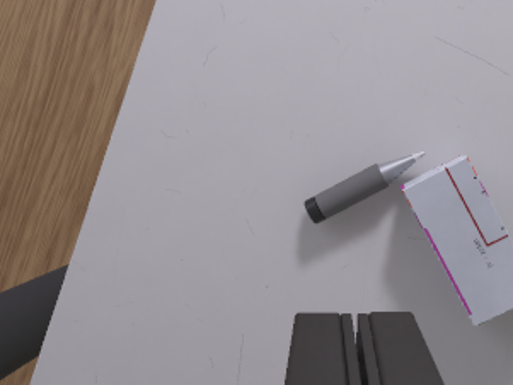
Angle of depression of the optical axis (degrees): 77
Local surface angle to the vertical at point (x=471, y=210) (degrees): 90
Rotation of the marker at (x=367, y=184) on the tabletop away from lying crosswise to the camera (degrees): 29
